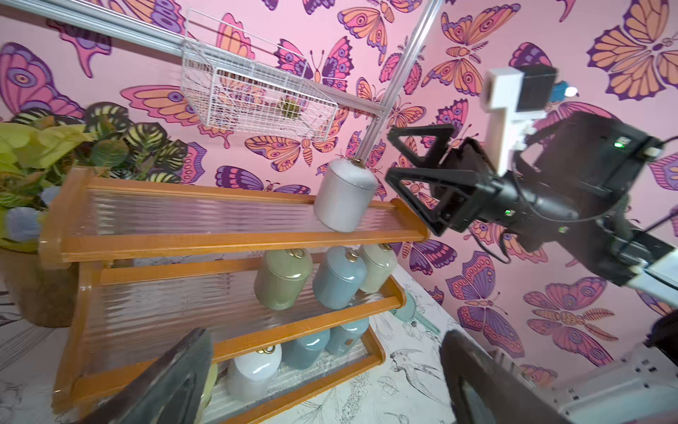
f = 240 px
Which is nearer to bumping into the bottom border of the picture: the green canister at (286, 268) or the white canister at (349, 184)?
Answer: the green canister
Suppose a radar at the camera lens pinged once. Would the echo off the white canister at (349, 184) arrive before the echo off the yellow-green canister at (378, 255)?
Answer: yes
